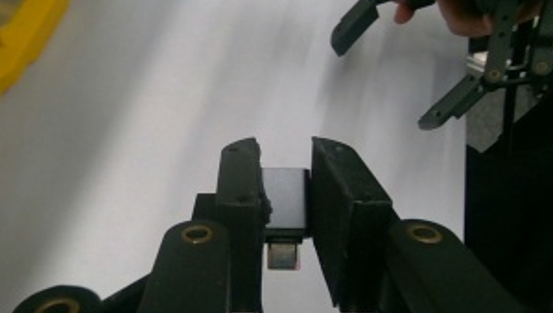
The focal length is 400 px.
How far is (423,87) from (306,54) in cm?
10.3

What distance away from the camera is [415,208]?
0.300m

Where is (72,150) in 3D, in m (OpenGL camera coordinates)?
(-0.128, 0.004, -0.240)

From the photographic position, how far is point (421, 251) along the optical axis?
0.069m

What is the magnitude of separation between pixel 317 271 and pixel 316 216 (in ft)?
0.566

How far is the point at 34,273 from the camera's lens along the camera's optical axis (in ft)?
0.683

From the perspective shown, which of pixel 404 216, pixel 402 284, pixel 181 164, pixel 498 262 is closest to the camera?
pixel 402 284

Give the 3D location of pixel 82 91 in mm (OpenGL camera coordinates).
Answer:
(-129, 44, -256)

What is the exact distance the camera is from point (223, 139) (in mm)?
275

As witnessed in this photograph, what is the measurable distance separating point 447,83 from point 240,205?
32.6cm

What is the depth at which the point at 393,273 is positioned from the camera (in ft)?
0.235

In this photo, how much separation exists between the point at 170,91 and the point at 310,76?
0.360 feet

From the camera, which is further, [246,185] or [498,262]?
[498,262]

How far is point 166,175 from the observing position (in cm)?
25.3

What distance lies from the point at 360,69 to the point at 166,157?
0.175 meters

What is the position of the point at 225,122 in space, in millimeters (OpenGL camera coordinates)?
(-36, 24, -280)

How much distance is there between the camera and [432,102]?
1.129 ft

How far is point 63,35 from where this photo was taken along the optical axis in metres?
0.266

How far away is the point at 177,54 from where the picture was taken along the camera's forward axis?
289 mm

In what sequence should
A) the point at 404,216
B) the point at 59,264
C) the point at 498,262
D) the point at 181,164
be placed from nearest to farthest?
the point at 59,264, the point at 181,164, the point at 404,216, the point at 498,262

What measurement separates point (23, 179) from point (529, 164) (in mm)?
386

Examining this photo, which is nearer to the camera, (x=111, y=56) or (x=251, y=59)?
(x=111, y=56)

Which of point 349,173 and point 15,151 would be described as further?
point 15,151
